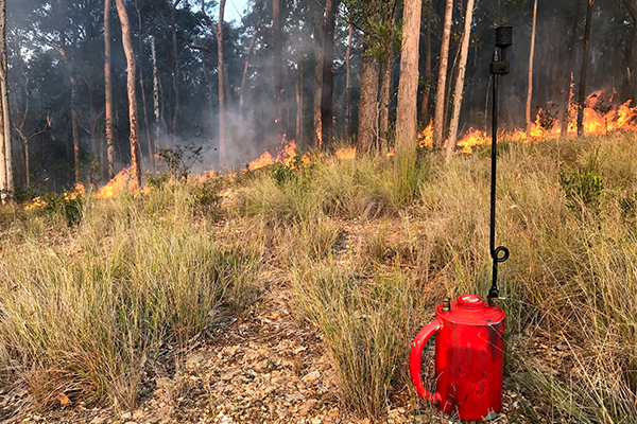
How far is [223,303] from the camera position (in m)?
3.15

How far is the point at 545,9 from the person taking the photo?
76.5 feet

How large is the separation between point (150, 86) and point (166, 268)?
33.1 metres

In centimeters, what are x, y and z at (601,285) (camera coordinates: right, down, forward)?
(148, 39, 211)

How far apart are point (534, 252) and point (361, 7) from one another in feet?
20.5

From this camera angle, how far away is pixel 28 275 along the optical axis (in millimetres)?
2852

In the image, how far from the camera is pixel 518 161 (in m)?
5.85

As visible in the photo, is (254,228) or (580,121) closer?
(254,228)

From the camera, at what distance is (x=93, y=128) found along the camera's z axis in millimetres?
25234

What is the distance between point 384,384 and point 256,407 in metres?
0.68

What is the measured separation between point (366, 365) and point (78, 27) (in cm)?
3321

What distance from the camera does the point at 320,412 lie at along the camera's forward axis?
2027 millimetres

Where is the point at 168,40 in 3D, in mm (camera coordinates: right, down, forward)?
(-10691, -12202, 28672)

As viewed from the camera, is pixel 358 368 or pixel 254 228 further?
pixel 254 228

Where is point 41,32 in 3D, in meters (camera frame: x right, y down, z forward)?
(-18.14, -11.80, 26.42)

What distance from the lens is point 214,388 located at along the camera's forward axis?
2.28 m

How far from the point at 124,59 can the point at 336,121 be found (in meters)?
16.7

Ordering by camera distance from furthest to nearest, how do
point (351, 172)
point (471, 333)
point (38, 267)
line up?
point (351, 172), point (38, 267), point (471, 333)

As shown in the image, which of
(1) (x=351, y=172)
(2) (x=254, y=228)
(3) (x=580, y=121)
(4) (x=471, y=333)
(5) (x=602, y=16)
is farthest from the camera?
(5) (x=602, y=16)

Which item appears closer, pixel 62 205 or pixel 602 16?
pixel 62 205

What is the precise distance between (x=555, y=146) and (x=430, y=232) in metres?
6.36

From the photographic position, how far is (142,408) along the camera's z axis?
2.15m

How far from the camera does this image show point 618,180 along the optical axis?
473cm
